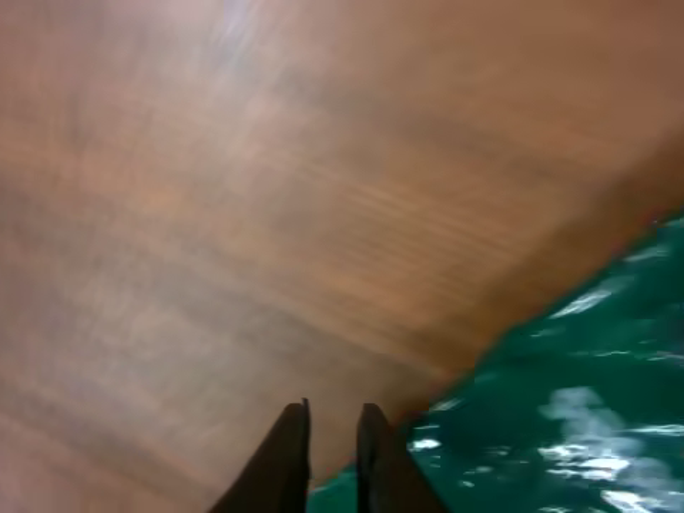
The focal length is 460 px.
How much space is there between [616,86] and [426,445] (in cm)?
9.4

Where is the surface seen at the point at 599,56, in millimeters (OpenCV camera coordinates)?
(55, -43, 99)

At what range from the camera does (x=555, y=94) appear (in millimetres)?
103

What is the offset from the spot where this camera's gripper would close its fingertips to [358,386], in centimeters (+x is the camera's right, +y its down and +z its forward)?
(0.6, 0.1, 3.2)

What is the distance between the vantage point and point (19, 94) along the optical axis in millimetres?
135

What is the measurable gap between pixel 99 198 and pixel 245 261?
50 mm

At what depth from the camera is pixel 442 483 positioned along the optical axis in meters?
0.12

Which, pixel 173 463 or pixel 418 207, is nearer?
pixel 418 207

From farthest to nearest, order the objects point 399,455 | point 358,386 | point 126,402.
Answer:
point 126,402 > point 358,386 > point 399,455

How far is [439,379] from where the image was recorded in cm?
12.1

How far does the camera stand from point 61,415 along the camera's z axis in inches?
6.07

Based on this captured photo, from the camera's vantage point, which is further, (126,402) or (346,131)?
(126,402)

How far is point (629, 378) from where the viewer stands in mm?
98

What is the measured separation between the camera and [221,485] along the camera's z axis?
144mm

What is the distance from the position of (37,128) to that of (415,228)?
0.12 meters

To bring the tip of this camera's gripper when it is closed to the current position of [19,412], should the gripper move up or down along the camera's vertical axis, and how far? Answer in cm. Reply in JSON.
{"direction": "down", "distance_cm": 2.0}

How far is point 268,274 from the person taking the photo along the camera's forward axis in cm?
12.7

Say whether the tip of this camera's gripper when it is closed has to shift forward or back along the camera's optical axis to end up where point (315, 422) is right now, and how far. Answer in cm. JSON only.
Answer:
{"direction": "forward", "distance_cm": 3.7}

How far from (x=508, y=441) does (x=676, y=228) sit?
59mm

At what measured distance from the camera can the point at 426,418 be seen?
0.12 meters

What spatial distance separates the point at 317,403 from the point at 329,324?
2.4 cm

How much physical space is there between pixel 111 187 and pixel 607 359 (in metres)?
0.14

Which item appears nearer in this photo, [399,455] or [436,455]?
[399,455]

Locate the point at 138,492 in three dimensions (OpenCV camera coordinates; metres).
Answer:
(-0.068, 0.079, 0.152)

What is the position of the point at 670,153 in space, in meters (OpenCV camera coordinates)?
(0.071, -0.022, 0.100)

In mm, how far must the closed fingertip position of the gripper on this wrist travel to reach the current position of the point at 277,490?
36

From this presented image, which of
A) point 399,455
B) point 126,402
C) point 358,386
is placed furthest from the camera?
point 126,402
